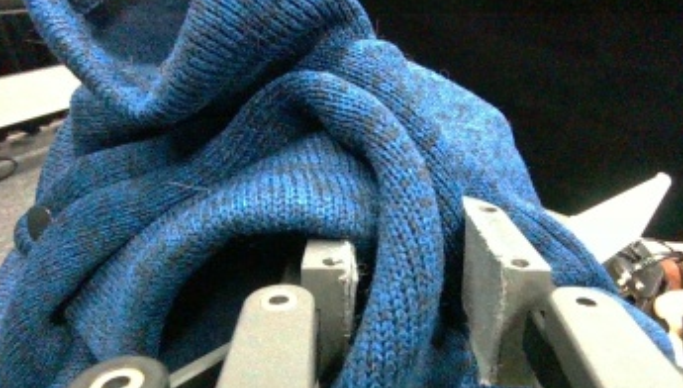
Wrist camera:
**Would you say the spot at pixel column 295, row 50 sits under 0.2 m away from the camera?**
Yes.

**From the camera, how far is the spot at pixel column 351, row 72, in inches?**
4 in.

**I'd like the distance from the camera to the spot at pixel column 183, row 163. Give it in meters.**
0.10 m.

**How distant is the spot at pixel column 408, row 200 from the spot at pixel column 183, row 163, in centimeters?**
5 cm.

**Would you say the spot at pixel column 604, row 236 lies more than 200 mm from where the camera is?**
Yes.

